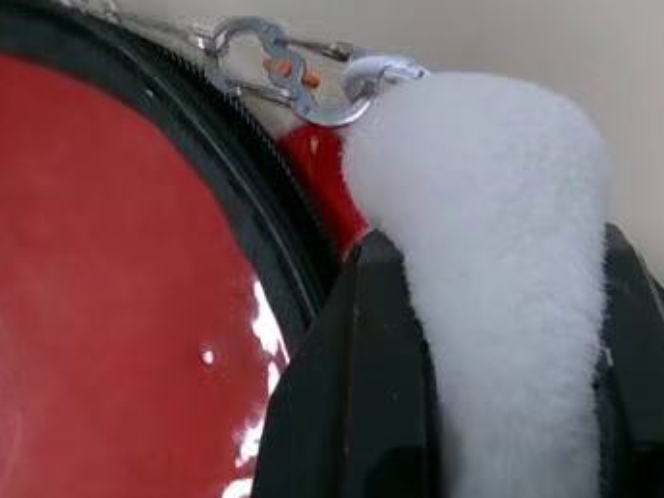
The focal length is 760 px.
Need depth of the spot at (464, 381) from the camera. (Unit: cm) Roughly 6.4 centimeters from the viewpoint.
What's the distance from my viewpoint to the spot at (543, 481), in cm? 6.1 centimeters.
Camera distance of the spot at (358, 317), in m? The spot at (358, 317) sits about 0.069 meters away.
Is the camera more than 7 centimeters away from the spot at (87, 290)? yes
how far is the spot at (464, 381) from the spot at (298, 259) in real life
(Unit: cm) Just about 5.0 centimeters.
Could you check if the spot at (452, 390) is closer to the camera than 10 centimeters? yes
